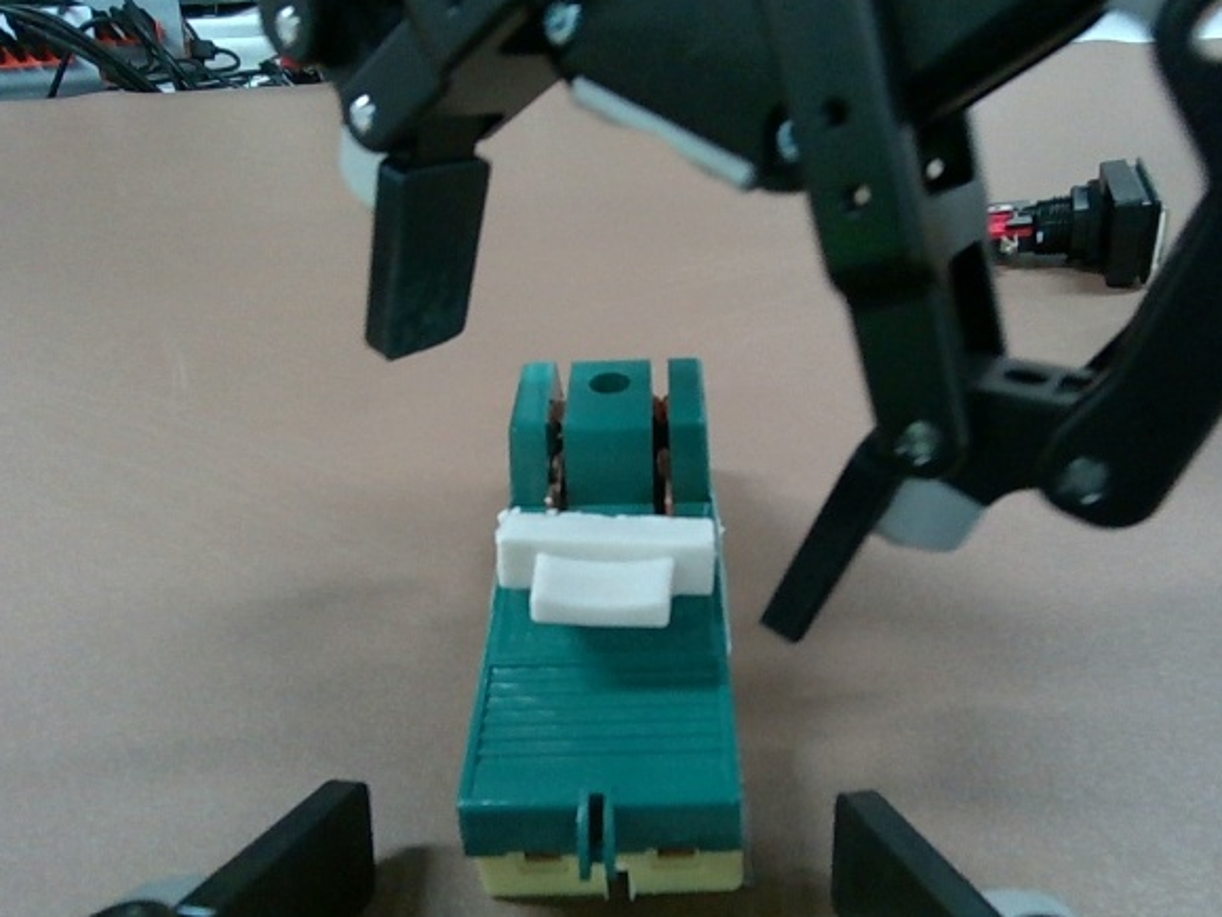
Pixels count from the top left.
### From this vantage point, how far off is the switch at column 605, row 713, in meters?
0.13m

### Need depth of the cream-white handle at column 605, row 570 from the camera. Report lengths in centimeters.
14cm

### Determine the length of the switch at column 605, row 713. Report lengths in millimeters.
109mm

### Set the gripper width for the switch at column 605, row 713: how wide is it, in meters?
0.04m

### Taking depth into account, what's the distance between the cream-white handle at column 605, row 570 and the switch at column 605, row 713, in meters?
0.02m

